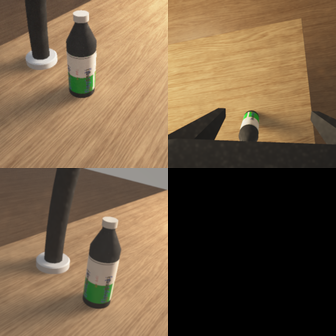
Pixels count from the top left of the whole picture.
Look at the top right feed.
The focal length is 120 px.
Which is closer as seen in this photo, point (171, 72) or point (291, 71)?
point (291, 71)

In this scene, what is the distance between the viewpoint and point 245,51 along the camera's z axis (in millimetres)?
477

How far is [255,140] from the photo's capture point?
14.74 inches

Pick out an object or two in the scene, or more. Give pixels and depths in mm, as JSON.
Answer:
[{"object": "bottle", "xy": [249, 127], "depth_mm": 390}]

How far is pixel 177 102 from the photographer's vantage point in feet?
1.758

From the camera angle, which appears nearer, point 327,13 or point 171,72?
point 171,72

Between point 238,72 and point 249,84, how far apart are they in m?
0.062

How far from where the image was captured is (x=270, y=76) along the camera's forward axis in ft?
1.604

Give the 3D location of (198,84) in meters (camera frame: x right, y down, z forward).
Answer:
(-0.218, 0.001, 0.515)

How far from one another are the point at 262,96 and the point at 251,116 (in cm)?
9.4

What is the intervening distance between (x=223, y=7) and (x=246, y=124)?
1055mm

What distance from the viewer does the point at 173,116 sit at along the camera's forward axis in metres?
0.550

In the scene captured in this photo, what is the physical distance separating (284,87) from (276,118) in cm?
13.6

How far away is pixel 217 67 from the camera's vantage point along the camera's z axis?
0.496m

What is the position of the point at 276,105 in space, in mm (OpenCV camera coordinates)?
(104, 90, 510)

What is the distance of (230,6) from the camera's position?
106.6 cm

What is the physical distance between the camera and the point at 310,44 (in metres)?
1.077
